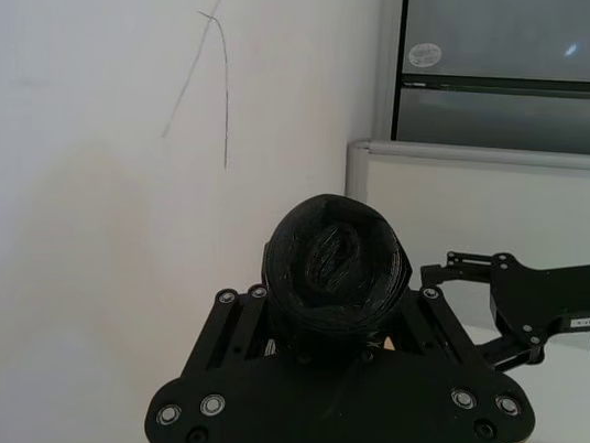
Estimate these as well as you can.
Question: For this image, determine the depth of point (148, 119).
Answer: roughly 251 mm

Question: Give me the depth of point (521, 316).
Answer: roughly 299 mm

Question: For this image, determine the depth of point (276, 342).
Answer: roughly 143 mm

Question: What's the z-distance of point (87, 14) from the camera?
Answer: roughly 195 mm

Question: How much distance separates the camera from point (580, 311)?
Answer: roughly 293 mm

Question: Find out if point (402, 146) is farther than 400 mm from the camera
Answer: yes

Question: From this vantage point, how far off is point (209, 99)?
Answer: roughly 315 mm

